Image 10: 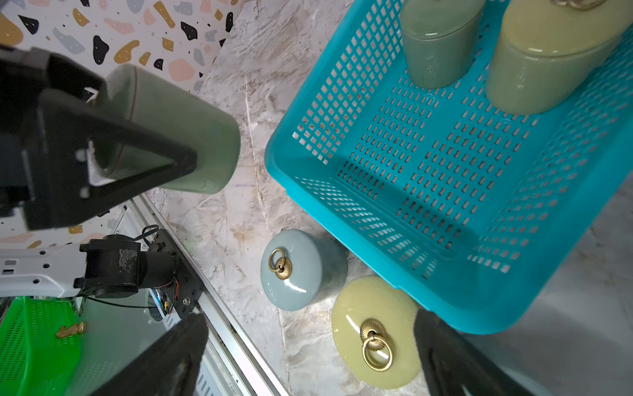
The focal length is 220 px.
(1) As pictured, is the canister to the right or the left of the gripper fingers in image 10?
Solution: right
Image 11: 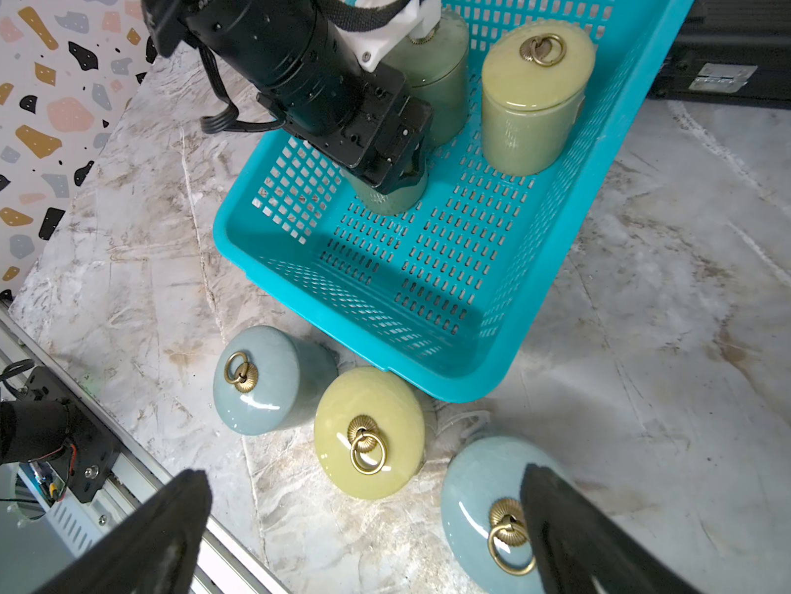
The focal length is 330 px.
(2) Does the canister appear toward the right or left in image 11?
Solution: right
